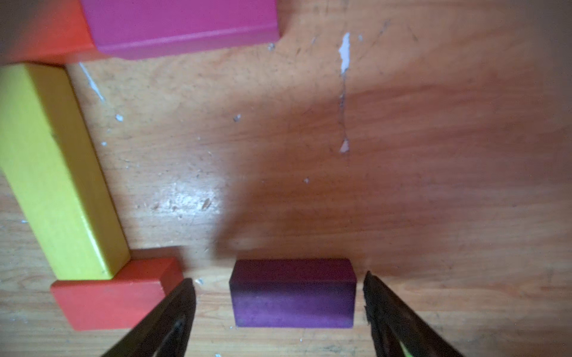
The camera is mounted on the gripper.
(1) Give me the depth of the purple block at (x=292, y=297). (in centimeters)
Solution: Approximately 9.2 cm.
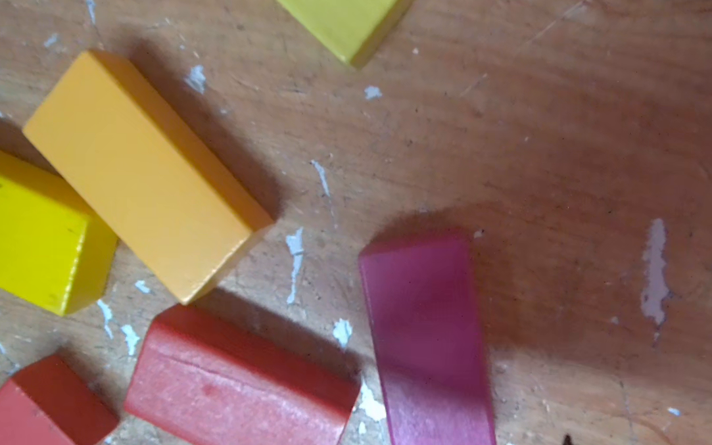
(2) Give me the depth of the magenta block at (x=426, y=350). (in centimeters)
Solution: Approximately 11.3 cm.
